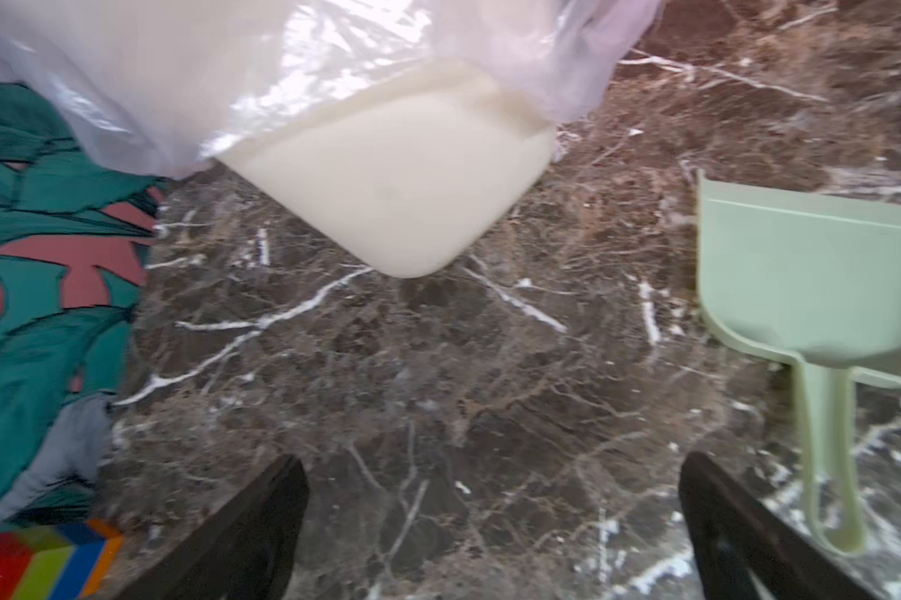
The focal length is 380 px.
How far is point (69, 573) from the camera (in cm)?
24.2
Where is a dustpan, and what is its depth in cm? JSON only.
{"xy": [834, 280], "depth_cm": 22.5}
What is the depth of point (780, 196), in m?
0.252
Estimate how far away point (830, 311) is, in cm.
21.9
